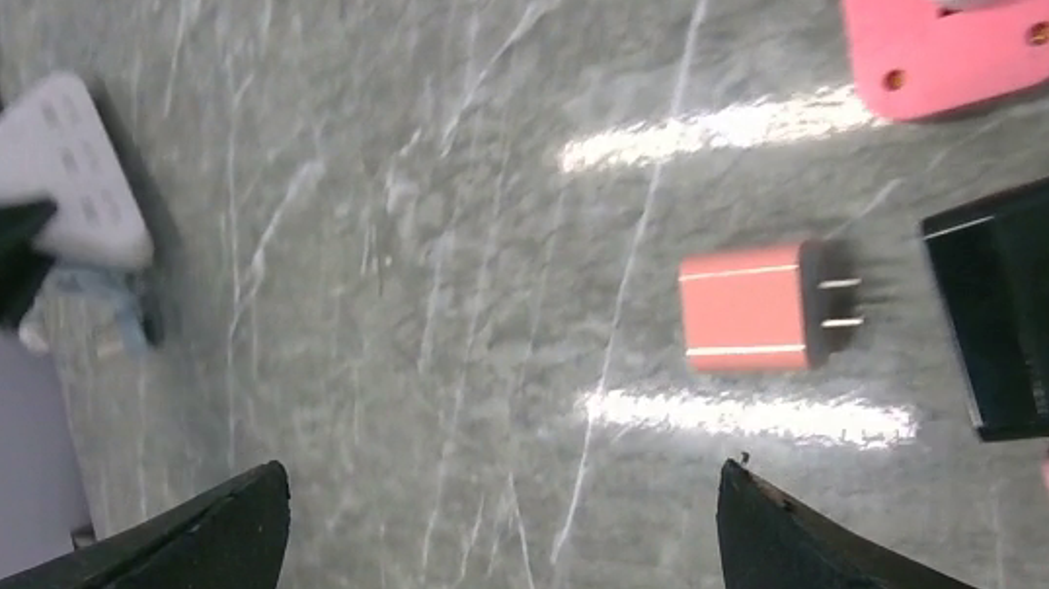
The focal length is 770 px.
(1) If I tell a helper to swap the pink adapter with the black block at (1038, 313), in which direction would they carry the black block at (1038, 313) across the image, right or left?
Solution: Left
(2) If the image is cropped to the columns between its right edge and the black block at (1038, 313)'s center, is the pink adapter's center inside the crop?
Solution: No
